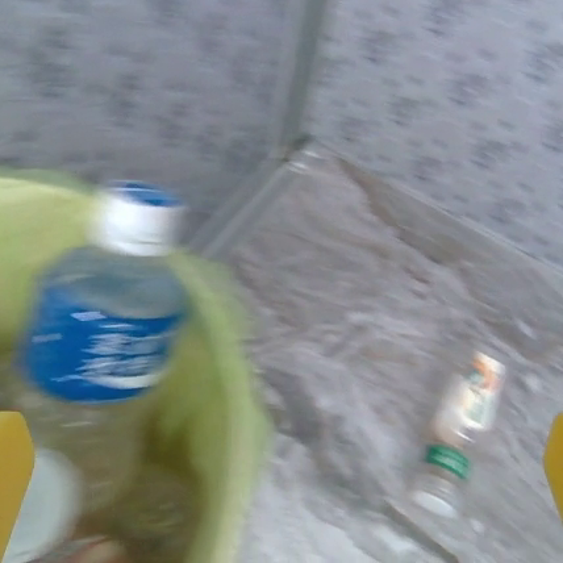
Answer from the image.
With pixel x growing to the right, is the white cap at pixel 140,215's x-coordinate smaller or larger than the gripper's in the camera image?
smaller
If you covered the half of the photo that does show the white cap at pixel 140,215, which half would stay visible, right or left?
right
